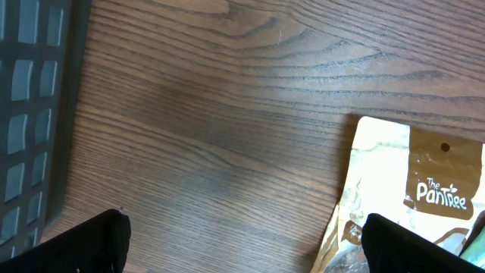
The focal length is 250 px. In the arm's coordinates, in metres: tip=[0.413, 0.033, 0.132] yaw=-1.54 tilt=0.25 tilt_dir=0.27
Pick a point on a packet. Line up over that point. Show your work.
Packet: at (413, 182)
Going straight down, the gripper lands at: (251, 141)
Gap right in the image ≈ 0.128 m
Gap up in the image ≈ -0.020 m
Image right, in the arm's axes = (cos(yaw), sin(yaw)) = (cos(-1.54), sin(-1.54)) = (0.031, -1.000)
Image up, in the arm's axes = (-sin(yaw), cos(yaw)) = (1.000, 0.031)
Move = gap right × image right + gap up × image up = 0.128 × (0.031, -1.000) + (-0.020) × (1.000, 0.031) = (-0.016, -0.129) m
New position = tip + move = (0.413, 0.033) + (-0.016, -0.129) = (0.397, -0.096) m
Length of the move = √((-0.016)² + (-0.129)²) = 0.130 m
Lined up before the move (within 0.02 m)? 0.130 ≥ 0.02, so no
